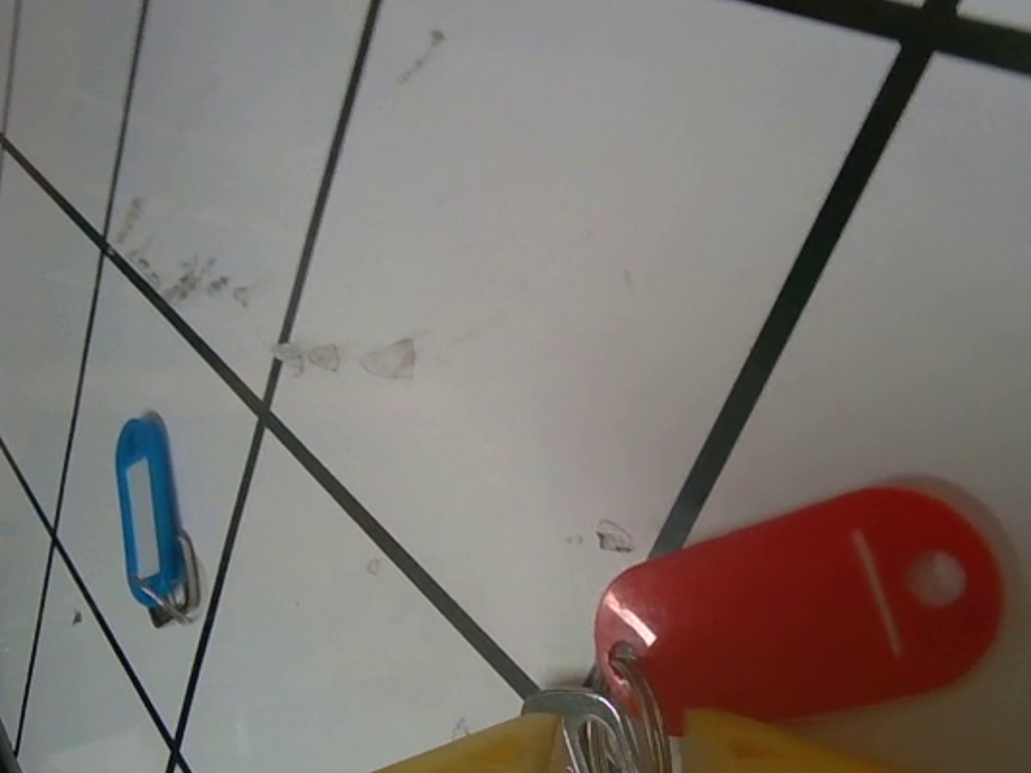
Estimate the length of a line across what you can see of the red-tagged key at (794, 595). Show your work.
True span ≈ 2.3 cm
Edges: (775, 516), (824, 713)
Span in the image = √((824 − 775)² + (713 − 516)²) = 203 px
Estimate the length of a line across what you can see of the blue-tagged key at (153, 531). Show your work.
True span ≈ 5.5 cm
Edges: (127, 419), (174, 621)
Span in the image = √((174 − 127)² + (621 − 419)²) = 207 px
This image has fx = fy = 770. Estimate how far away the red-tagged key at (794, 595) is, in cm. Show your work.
Distance = focal length × true span / span in the image = 770 × 2.3 / 203 = 8.7 cm
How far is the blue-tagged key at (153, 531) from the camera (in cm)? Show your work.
Distance = focal length × true span / span in the image = 770 × 5.5 / 207 = 20.5 cm
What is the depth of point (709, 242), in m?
0.096
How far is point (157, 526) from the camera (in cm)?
19.0
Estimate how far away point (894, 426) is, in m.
0.083
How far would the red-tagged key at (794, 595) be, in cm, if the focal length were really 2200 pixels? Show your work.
Distance = focal length × true span / span in the image = 2200 × 2.3 / 203 = 24.9 cm
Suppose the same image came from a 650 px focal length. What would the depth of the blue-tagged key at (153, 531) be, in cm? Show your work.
Distance = focal length × true span / span in the image = 650 × 5.5 / 207 = 17.3 cm
